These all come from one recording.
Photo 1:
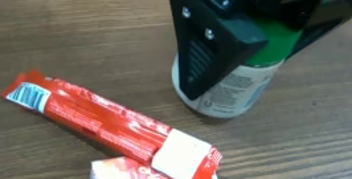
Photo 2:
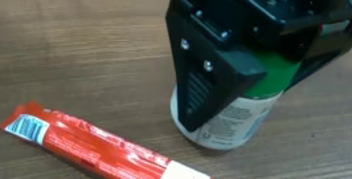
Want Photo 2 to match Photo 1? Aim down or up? Down
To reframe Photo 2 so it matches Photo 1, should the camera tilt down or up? Down
